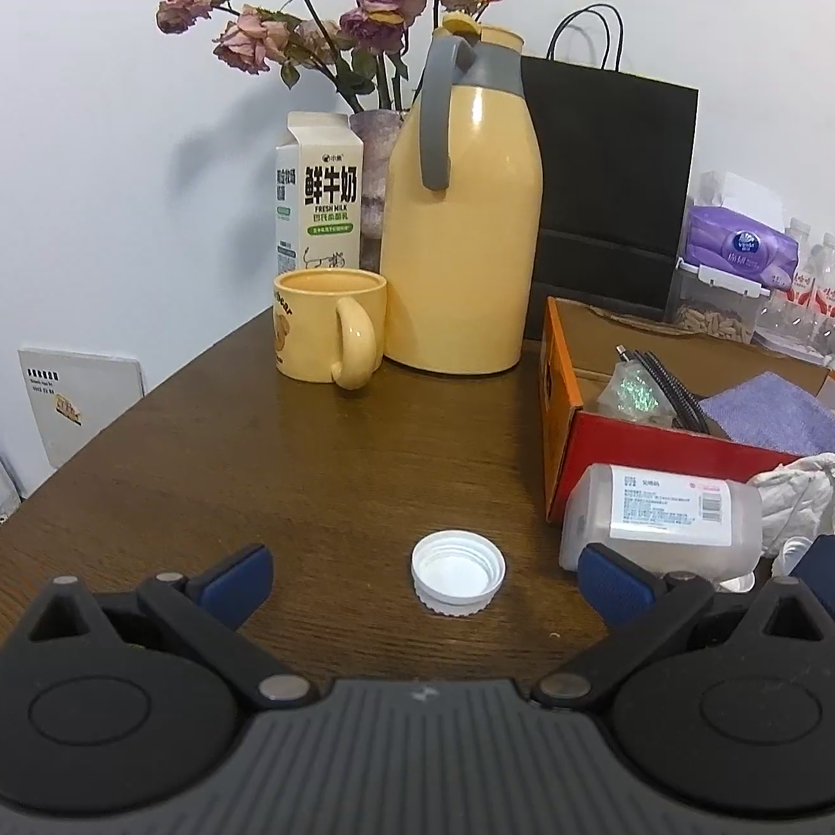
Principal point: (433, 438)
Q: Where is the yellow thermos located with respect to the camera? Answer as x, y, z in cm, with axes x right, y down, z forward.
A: [2.8, -15.8, 35.0]
